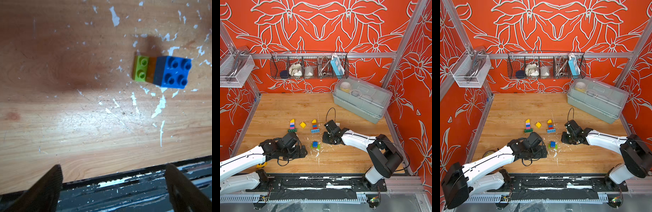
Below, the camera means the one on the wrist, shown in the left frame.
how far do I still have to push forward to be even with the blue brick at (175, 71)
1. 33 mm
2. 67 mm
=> 2. 67 mm
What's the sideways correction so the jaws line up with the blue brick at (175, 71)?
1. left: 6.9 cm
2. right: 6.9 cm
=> 2. right: 6.9 cm
